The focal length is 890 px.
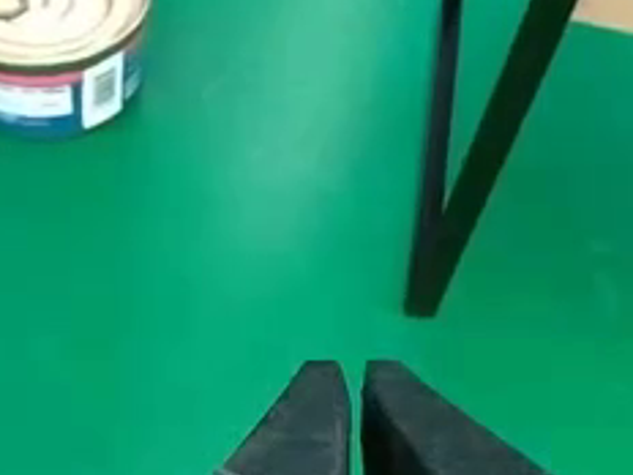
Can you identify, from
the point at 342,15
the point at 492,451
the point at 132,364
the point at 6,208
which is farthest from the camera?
the point at 342,15

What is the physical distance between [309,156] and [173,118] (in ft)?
0.196

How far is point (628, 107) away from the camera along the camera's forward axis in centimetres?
42.0

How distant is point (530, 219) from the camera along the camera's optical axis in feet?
1.204

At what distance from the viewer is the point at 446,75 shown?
0.412m

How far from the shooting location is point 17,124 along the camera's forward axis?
0.345 m

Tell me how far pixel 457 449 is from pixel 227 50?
0.346 meters

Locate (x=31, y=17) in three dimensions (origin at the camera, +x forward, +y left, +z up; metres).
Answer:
(0.336, 0.109, 0.084)

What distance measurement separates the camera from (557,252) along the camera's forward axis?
0.359m

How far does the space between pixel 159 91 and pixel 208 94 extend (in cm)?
2.1

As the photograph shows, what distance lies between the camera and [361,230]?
1.151 ft

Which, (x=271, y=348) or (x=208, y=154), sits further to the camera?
(x=208, y=154)

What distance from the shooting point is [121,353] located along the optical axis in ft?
0.992

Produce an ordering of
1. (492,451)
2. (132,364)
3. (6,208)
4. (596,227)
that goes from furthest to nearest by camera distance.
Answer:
(596,227) → (6,208) → (132,364) → (492,451)

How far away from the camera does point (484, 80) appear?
0.418 metres

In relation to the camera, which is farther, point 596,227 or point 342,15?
point 342,15

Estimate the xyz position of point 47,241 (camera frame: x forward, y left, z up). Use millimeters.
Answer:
(326, 100, -1)

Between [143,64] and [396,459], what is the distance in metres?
0.334

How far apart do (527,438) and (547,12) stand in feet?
0.493

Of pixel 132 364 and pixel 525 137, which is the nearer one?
pixel 132 364

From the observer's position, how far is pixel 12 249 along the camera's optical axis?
32.2 centimetres

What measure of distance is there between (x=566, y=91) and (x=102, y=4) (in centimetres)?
21.5

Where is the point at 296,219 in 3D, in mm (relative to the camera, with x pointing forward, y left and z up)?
(349, 8, 7)
